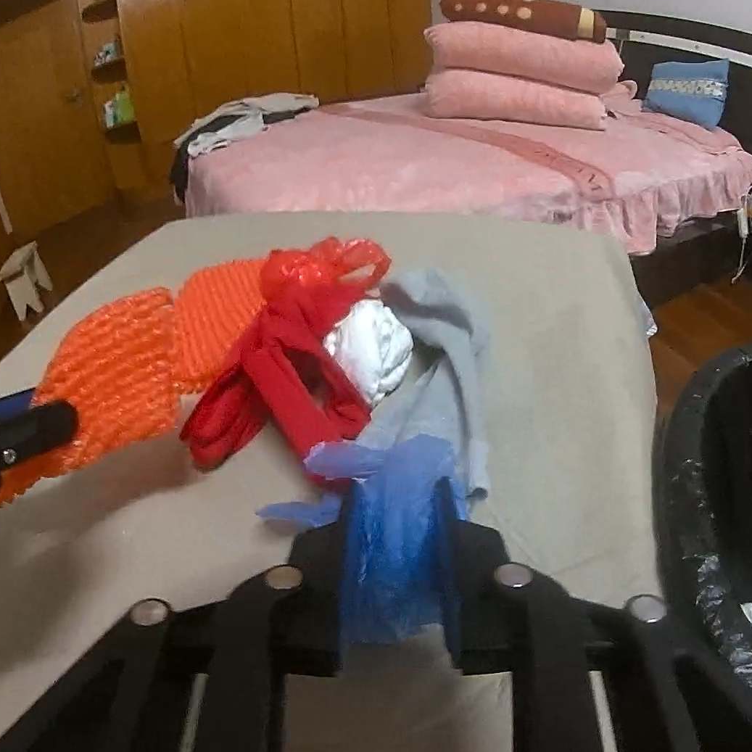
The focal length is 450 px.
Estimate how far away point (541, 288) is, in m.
0.341
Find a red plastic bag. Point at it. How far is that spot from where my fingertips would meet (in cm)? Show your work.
Where the fingertips would meet: at (399, 502), depth ~ 12.9 cm
Red plastic bag: at (328, 262), depth ~ 32.6 cm
Ahead = object depth - fingertip depth = 32.6 - 12.9 = 19.7 cm
Right of the fingertips ~ -5.2 cm
Down from the fingertips ~ -12.4 cm
Total distance = sqrt(ahead**2 + right**2 + down**2) = sqrt(19.7**2 + (-5.2)**2 + (-12.4)**2) = 23.9 cm
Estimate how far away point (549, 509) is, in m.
0.191
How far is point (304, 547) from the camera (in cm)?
8.7
